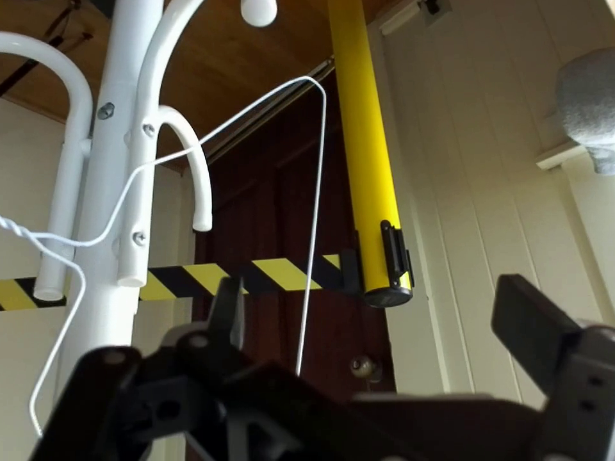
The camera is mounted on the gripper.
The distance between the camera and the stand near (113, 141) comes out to 31 cm.
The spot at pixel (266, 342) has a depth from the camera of 145 cm.
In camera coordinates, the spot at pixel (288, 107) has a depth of 181 cm.
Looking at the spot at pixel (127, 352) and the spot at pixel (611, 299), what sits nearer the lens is the spot at pixel (127, 352).
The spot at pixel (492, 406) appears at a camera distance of 10 cm.
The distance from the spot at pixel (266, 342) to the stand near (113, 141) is 121 cm.
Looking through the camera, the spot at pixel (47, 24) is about 145 cm away.
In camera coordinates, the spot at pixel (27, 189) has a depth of 161 cm.
